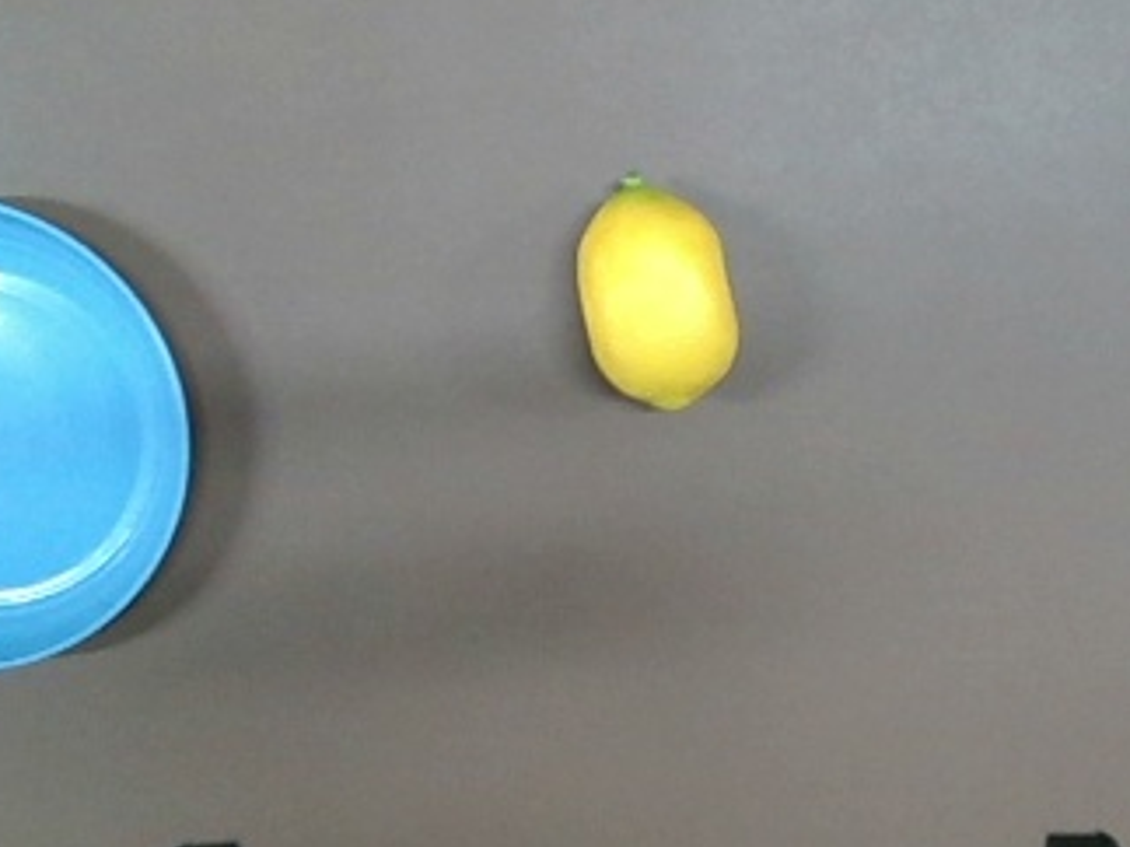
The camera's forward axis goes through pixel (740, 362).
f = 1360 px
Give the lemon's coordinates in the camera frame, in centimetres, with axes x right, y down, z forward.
(-3.4, -4.1, 50.7)
